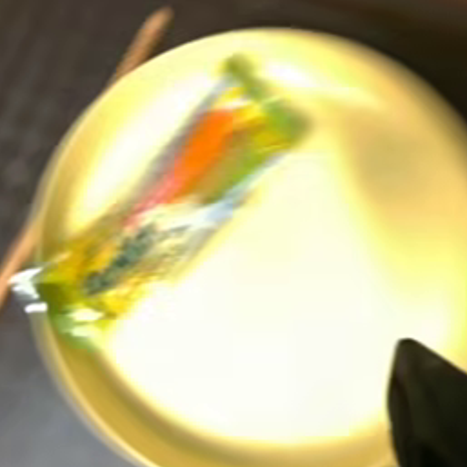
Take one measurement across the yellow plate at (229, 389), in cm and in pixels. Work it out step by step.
True span ≈ 19.0 cm
Edge pixels: (101, 435), (431, 92)
Span in pixels = √((431 - 101)² + (435 - 92)²) = 476 px
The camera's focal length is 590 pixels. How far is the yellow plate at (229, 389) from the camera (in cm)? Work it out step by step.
Distance = focal length · true span / span in pixels = 590 · 19.0 / 476 = 23.6 cm
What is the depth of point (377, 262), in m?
0.237
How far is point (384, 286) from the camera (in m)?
0.234
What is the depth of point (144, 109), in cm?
26.6
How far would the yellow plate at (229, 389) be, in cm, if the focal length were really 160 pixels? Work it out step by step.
Distance = focal length · true span / span in pixels = 160 · 19.0 / 476 = 6.4 cm
